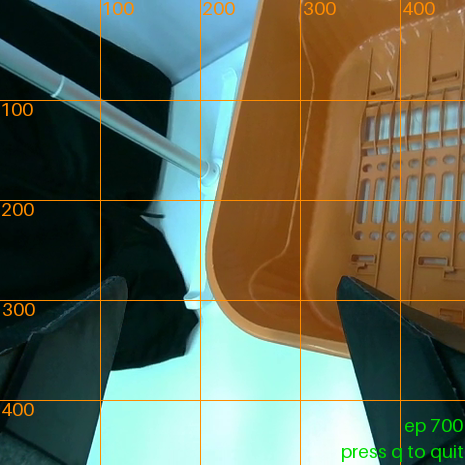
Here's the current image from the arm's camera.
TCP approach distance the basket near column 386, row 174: 22.0 centimetres.
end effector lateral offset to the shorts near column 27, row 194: 24.8 centimetres to the left.
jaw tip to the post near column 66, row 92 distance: 31.5 centimetres.
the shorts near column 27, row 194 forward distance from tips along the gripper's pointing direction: 25.4 centimetres.
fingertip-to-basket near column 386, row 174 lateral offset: 16.0 centimetres to the right.
